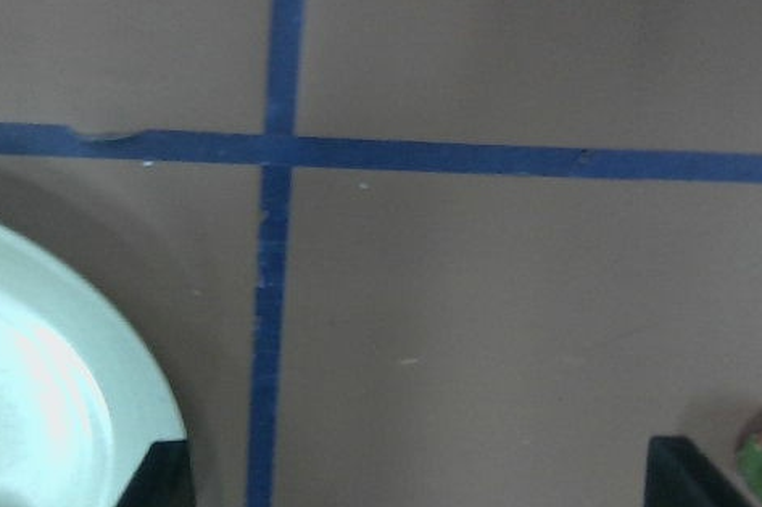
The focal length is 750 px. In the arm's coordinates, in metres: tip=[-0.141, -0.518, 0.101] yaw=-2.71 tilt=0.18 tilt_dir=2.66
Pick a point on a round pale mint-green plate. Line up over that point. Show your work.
Round pale mint-green plate: pixel (4, 404)
Going straight down, the gripper lands at: (369, 285)
Gap right in the image ~ -0.123 m
Gap up in the image ~ -0.033 m
Image right, in the arm's axes = (cos(yaw), sin(yaw)) = (cos(-2.71), sin(-2.71)) = (-0.908, -0.418)
Image up, in the arm's axes = (-sin(yaw), cos(yaw)) = (0.418, -0.908)
Move = gap right * image right + gap up * image up = -0.123 * (-0.908, -0.418) + (-0.033) * (0.418, -0.908) = (0.098, 0.081) m
New position = tip + move = (-0.141, -0.518) + (0.098, 0.081) = (-0.043, -0.437) m
Length of the move = sqrt(0.098**2 + 0.081**2) = 0.127 m
Lined up already (within 0.02 m)? 0.127 >= 0.02, so no
